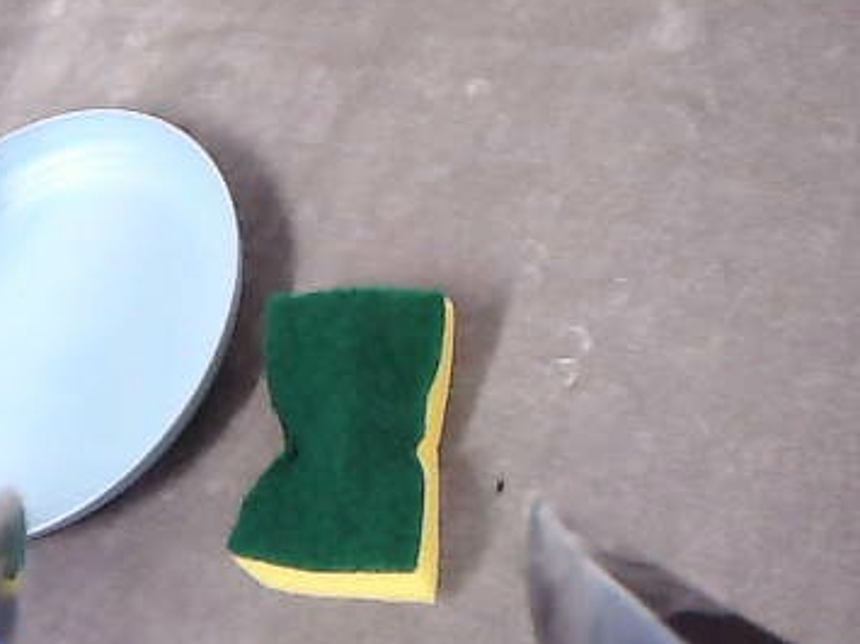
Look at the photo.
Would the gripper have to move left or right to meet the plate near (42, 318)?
The answer is left.
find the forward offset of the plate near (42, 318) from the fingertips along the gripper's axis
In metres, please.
The plate near (42, 318): 0.326 metres.
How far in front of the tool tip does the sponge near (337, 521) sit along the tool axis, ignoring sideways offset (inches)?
It's 7.2 inches.
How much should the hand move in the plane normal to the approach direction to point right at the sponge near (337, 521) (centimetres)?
Shift 1.9 centimetres right and 11.4 centimetres down.
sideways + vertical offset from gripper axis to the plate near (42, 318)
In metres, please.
The gripper should go 0.102 metres left and 0.101 metres down.
